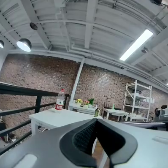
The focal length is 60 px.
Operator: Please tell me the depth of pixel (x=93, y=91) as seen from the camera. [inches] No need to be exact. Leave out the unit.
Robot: 109
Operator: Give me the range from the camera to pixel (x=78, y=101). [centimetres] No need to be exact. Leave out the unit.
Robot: 203
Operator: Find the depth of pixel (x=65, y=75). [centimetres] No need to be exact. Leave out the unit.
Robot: 294
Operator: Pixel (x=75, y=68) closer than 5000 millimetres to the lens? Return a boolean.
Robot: True
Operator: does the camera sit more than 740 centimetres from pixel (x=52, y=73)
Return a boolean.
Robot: False
